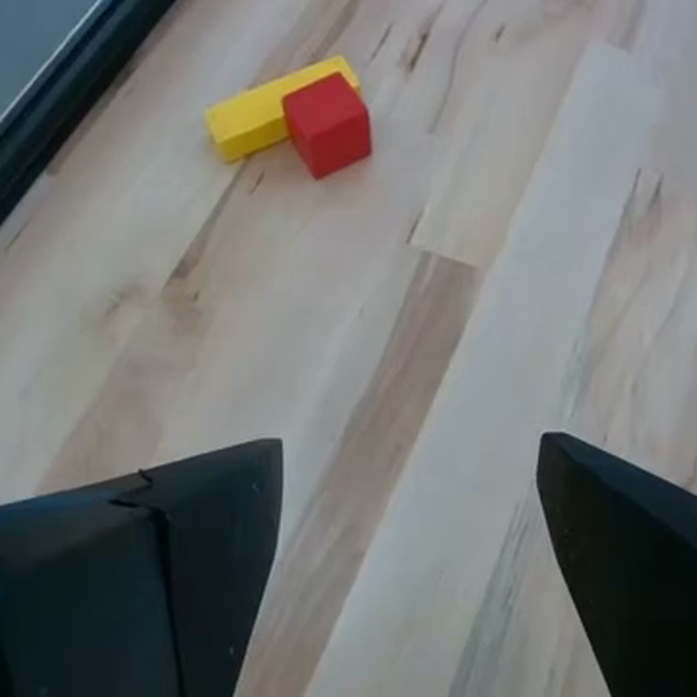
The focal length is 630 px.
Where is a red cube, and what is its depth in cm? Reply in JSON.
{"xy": [326, 107], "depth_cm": 28.0}
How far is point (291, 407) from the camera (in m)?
0.254
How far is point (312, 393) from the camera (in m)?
0.256
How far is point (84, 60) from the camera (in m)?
0.324
